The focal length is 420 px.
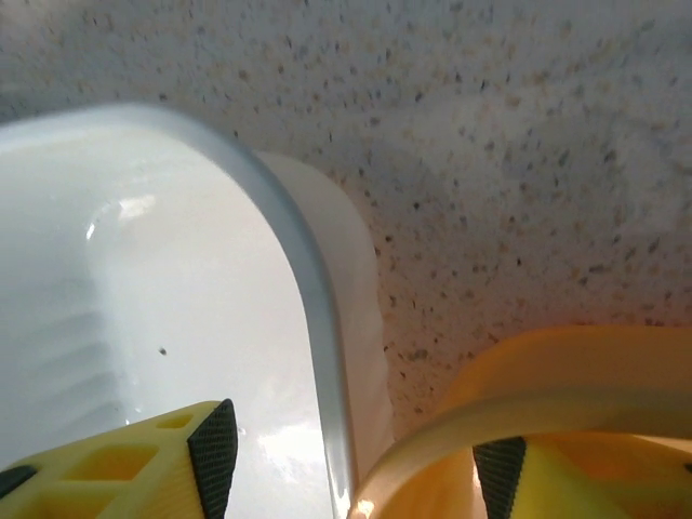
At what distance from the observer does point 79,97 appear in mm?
184

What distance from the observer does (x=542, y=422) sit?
71 mm

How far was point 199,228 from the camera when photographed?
170 millimetres

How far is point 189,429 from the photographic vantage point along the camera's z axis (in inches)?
2.92

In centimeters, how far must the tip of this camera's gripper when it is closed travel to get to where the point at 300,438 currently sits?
9.1

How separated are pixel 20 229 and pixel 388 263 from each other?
0.134 metres

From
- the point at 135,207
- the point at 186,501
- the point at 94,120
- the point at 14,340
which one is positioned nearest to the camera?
the point at 186,501

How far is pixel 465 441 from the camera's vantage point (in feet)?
0.249

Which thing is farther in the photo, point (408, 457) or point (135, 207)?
point (135, 207)

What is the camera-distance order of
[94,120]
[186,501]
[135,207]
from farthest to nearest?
[135,207], [94,120], [186,501]

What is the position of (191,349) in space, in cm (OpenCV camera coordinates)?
(-6.9, 3.8, 18.8)

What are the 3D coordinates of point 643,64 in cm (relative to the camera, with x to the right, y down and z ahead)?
(7.3, -4.9, 10.3)

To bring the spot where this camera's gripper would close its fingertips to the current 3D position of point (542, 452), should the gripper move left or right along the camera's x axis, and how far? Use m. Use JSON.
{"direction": "right", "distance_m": 0.029}

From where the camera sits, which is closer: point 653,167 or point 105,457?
point 105,457

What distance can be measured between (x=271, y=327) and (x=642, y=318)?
4.82 inches

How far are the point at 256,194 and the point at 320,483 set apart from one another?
0.464 ft

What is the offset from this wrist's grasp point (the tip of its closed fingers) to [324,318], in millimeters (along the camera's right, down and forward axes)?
(-6, -24, -11)

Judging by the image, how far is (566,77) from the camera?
110 millimetres

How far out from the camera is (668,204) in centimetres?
10.7

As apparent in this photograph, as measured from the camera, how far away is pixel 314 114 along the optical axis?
0.140m

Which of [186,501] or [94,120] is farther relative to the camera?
[94,120]

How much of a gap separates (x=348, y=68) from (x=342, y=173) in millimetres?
32

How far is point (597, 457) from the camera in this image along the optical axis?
0.069 m

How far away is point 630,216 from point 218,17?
0.145 meters

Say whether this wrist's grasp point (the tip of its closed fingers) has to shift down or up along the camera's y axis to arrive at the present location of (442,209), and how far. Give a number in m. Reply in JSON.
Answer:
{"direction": "up", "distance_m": 0.051}

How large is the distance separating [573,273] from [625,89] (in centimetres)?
4.9

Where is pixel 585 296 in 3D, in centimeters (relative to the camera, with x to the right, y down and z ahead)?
(6.8, 0.9, 11.9)
